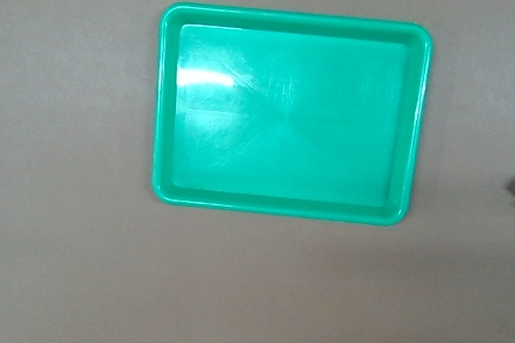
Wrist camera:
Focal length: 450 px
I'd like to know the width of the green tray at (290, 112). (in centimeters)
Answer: 33.6 cm, roughly.
